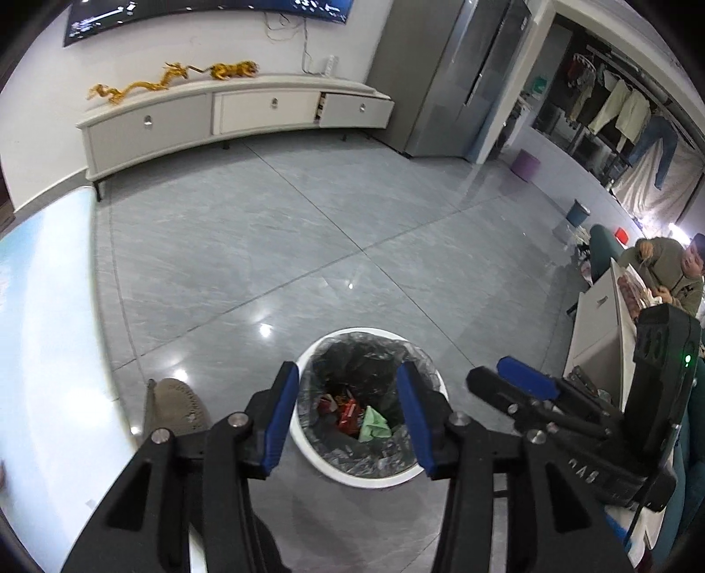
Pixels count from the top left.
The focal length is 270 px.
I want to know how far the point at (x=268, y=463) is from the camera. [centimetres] 6.9 centimetres
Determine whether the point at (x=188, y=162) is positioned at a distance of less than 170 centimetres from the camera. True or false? True
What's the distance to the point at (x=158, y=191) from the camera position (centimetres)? 87.3 centimetres
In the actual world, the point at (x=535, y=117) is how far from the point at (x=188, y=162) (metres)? 4.013 metres
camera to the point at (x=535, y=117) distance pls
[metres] 2.394 metres
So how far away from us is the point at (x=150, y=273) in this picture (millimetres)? 656 millimetres
